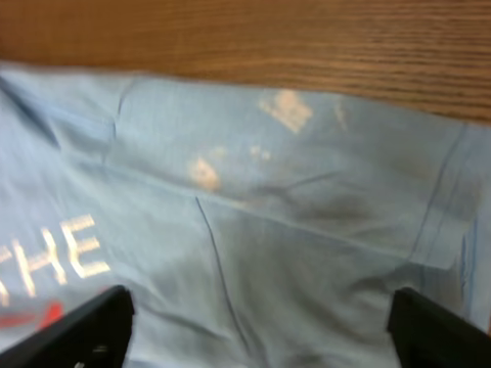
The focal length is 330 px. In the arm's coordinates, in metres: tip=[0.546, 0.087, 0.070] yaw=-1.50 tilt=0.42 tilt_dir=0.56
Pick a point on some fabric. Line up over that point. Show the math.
Fabric: at (267, 203)
Going straight down, the gripper lands at: (292, 243)
Gap right in the picture ≈ -0.013 m
Gap up in the picture ≈ 0.020 m
Picture right, in the arm's axes = (cos(yaw), sin(yaw)) = (cos(-1.50), sin(-1.50)) = (0.071, -0.997)
Picture up, in the arm's axes = (-sin(yaw), cos(yaw)) = (0.997, 0.071)
Move = gap right * picture right + gap up * picture up = -0.013 * (0.071, -0.997) + 0.020 * (0.997, 0.071) = (0.019, 0.014) m
Target = tip + move = (0.546, 0.087) + (0.019, 0.014) = (0.565, 0.101) m
Distance to move = sqrt(0.019^2 + 0.014^2) = 0.024 m
Lined up before the move (within 0.02 m)? 0.024 >= 0.02, so no
